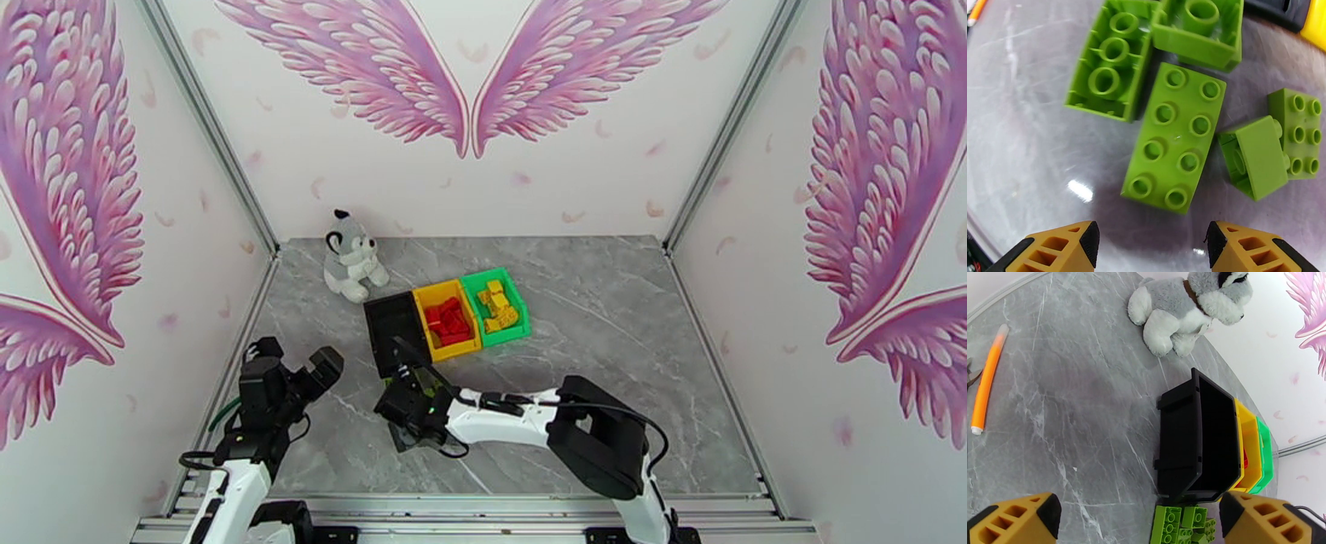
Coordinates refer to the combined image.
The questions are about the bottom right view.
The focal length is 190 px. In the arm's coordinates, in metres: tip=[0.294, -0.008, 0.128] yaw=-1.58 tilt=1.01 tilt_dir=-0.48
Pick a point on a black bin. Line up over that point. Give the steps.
Black bin: pixel (1177, 442)
Spot straight below the gripper: (1074, 490)
Gap right in the picture ≈ 0.117 m
Gap up in the picture ≈ 0.063 m
Picture right, in the arm's axes = (cos(yaw), sin(yaw)) = (cos(-1.58), sin(-1.58)) = (-0.009, -1.000)
Picture up, in the arm's axes = (-sin(yaw), cos(yaw)) = (1.000, -0.009)
Move = gap right * picture right + gap up * picture up = 0.117 * (-0.009, -1.000) + 0.063 * (1.000, -0.009) = (0.062, -0.118) m
Target = tip + move = (0.294, -0.008) + (0.062, -0.118) = (0.356, -0.126) m
Length of the move = sqrt(0.062^2 + (-0.118)^2) = 0.133 m
Lined up to begin with (within 0.02 m)? 0.133 >= 0.02, so no
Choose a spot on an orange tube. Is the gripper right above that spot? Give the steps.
Orange tube: pixel (986, 386)
Spot straight below the gripper: (1074, 490)
Gap right in the picture ≈ -0.118 m
Gap up in the picture ≈ 0.088 m
Picture right, in the arm's axes = (cos(yaw), sin(yaw)) = (cos(-1.58), sin(-1.58)) = (-0.009, -1.000)
Picture up, in the arm's axes = (-sin(yaw), cos(yaw)) = (1.000, -0.009)
Move = gap right * picture right + gap up * picture up = -0.118 * (-0.009, -1.000) + 0.088 * (1.000, -0.009) = (0.089, 0.117) m
Target = tip + move = (0.294, -0.008) + (0.089, 0.117) = (0.383, 0.109) m
Length of the move = sqrt(0.089^2 + 0.117^2) = 0.147 m
Lined up (within 0.02 m)? 0.147 >= 0.02, so no
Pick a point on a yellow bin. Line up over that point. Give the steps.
Yellow bin: pixel (1250, 451)
Spot straight below the gripper: (1074, 490)
Gap right in the picture ≈ 0.342 m
Gap up in the picture ≈ 0.061 m
Picture right, in the arm's axes = (cos(yaw), sin(yaw)) = (cos(-1.58), sin(-1.58)) = (-0.009, -1.000)
Picture up, in the arm's axes = (-sin(yaw), cos(yaw)) = (1.000, -0.009)
Move = gap right * picture right + gap up * picture up = 0.342 * (-0.009, -1.000) + 0.061 * (1.000, -0.009) = (0.058, -0.343) m
Target = tip + move = (0.294, -0.008) + (0.058, -0.343) = (0.352, -0.351) m
Length of the move = sqrt(0.058^2 + (-0.343)^2) = 0.348 m
Lined up to begin with (within 0.02 m)? 0.348 >= 0.02, so no
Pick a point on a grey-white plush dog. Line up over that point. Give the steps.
Grey-white plush dog: pixel (1181, 312)
Spot straight below the gripper: (1074, 490)
Gap right in the picture ≈ 0.099 m
Gap up in the picture ≈ 0.253 m
Picture right, in the arm's axes = (cos(yaw), sin(yaw)) = (cos(-1.58), sin(-1.58)) = (-0.009, -1.000)
Picture up, in the arm's axes = (-sin(yaw), cos(yaw)) = (1.000, -0.009)
Move = gap right * picture right + gap up * picture up = 0.099 * (-0.009, -1.000) + 0.253 * (1.000, -0.009) = (0.252, -0.101) m
Target = tip + move = (0.294, -0.008) + (0.252, -0.101) = (0.546, -0.109) m
Length of the move = sqrt(0.252^2 + (-0.101)^2) = 0.271 m
Lined up to begin with (within 0.02 m)? 0.271 >= 0.02, so no
